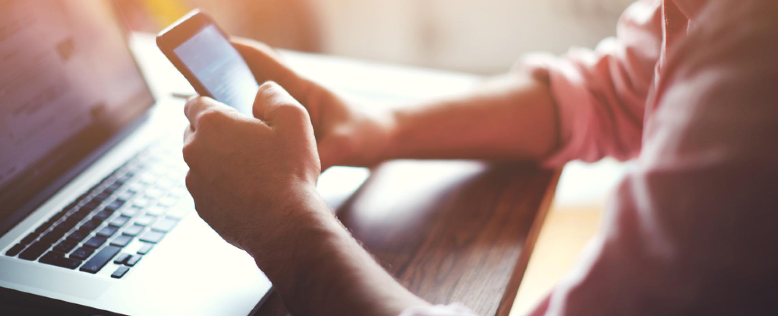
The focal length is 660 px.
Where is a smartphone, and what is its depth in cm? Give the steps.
Pixel: (209, 60)
Edge pixels: (173, 23), (252, 115)
Apparent size = sqrt((252 - 173)^2 + (115 - 23)^2) = 121 px
Actual size ≈ 8.5 cm
Distance = focal length * actual size / apparent size = 660 * 8.5 / 121 = 46.4 cm
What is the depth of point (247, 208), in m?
0.379
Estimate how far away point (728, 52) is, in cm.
27.8
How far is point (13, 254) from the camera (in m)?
0.425
